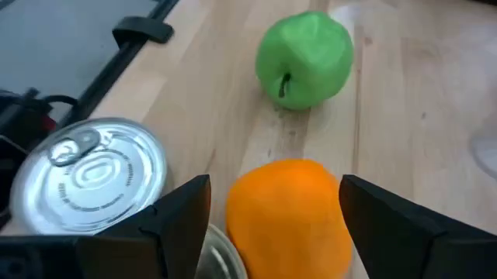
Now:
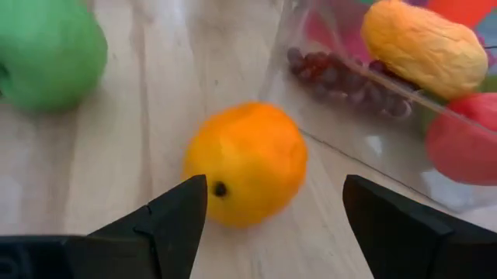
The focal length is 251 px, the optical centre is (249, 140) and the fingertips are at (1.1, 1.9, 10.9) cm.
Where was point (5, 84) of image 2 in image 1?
[285, 86]
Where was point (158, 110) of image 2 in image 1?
[368, 130]
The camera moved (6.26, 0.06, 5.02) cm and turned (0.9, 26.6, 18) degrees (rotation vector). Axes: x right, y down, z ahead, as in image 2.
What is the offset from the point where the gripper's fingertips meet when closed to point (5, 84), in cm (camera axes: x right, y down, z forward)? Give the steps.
In image 1: (285, 86)
Lens distortion: small
Corrected for the turn = (285, 86) rotated by (-0.9, -26.6, -18) degrees = (148, 97)
Disparity in x = 148 − 5 = 143 px
Pixels from centre = 148 − 249 = -101 px
Depth = (focal length × move right − pixels from centre × move ahead) / disparity = (251 × 6.26 − (-101) × 5.02) / 143 = (1571.26 − (-507.02)) / 143 = 2078.28 / 143 = 14.5 cm
Right of the camera ≈ -14.3 cm
Down from the camera ≈ -3.3 cm
From the fingertips = (right, down, depth) − fingertips = (-14.3, -3.3, 14.5) − (1.1, 1.9, 10.9) = (-15.4, -5.2, 3.6) cm
Between the fingers? no
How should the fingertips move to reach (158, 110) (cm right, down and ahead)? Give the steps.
In image 1: (368, 130)
Lens distortion: small
Corrected for the turn = (368, 130) rotated by (-0.9, -26.6, -18) degrees = (238, 119)
Disparity in x = 238 − 158 = 80 px
Pixels from centre = 238 − 249 = -11 px
Depth = (focal length × move right − pixels from centre × move ahead) / disparity = (251 × 6.26 − (-11) × 5.02) / 80 = (1571.26 − (-55.22)) / 80 = 1626.48 / 80 = 20.3 cm
Right of the camera = (x − centre x) × depth / focal length = (158 − 249) × 20.3 / 251 = -7.4 cm
Down from the camera = (y − centre y) × depth / focal length = (110 − 140) × 20.3 / 251 = -2.4 cm
From the fingertips = (right, down, depth) − fingertips = (-7.4, -2.4, 20.3) − (1.1, 1.9, 10.9) = (-8.5, -4.3, 9.4) cm
Between the fingers? no
